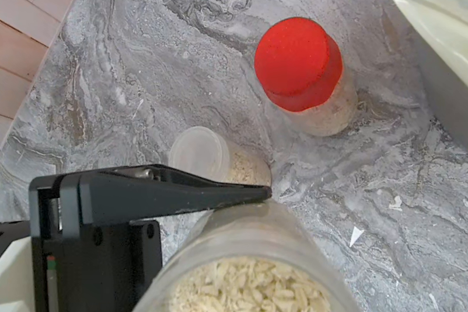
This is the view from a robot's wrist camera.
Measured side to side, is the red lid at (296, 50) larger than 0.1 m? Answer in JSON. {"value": false}
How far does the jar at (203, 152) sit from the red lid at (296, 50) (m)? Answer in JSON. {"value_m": 0.115}
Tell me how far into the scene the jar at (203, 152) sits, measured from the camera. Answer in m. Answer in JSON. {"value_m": 0.341}
